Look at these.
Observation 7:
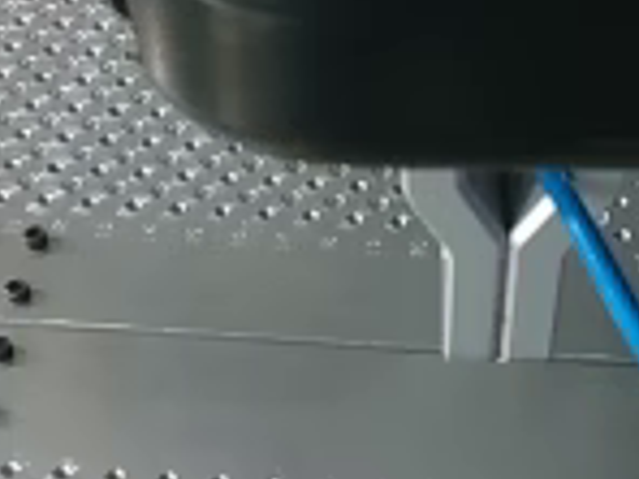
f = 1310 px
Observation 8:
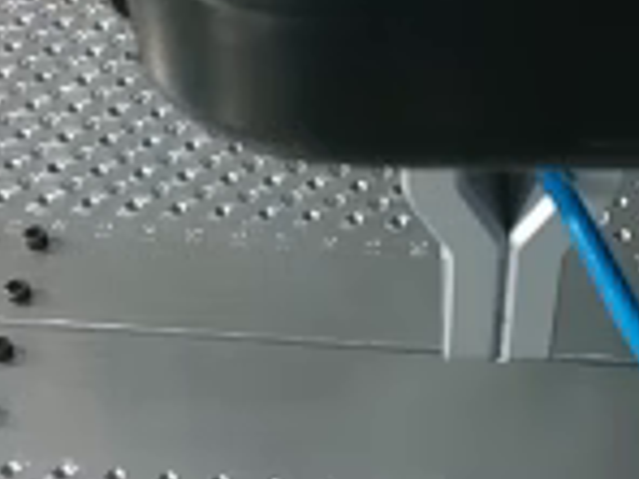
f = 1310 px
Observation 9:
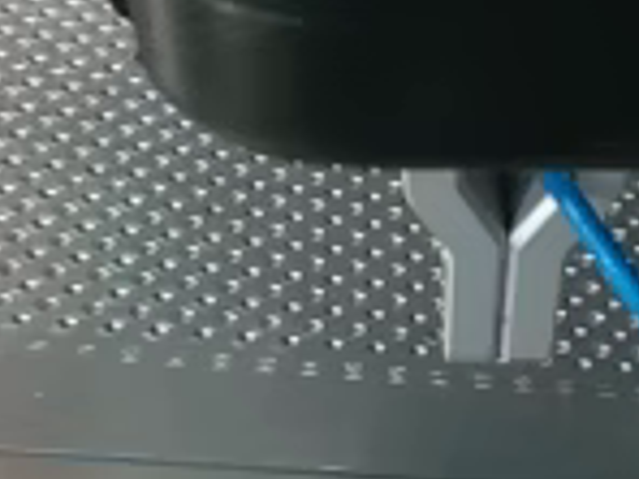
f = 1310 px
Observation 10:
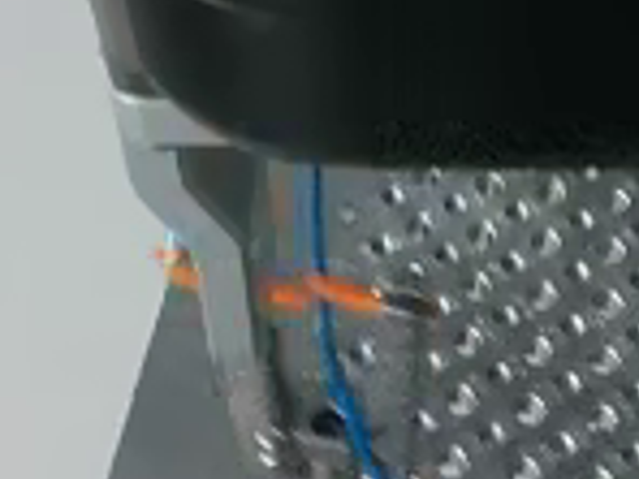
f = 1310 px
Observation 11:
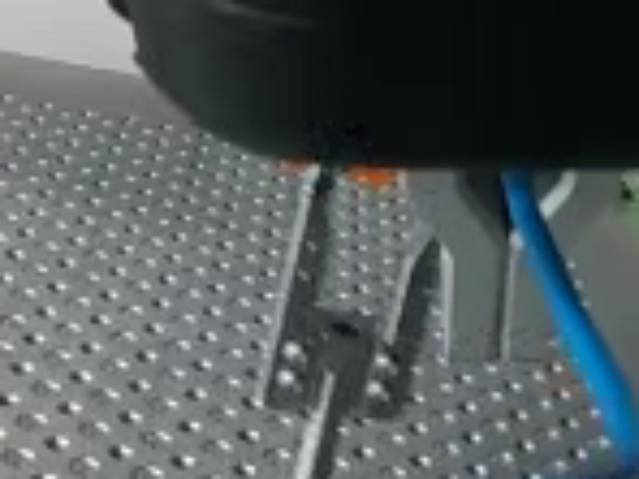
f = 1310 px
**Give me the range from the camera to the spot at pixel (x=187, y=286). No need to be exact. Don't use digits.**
fifty-three centimetres

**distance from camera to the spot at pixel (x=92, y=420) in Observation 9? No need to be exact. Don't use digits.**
fifty-six centimetres

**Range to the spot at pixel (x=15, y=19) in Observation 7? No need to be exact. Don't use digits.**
sixty-eight centimetres

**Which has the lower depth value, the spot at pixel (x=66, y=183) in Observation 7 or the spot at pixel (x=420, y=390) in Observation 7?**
the spot at pixel (x=420, y=390) in Observation 7

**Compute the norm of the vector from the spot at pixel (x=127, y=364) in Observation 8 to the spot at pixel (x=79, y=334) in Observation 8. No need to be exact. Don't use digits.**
three centimetres

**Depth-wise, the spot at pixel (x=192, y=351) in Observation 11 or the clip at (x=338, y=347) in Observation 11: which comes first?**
the clip at (x=338, y=347) in Observation 11

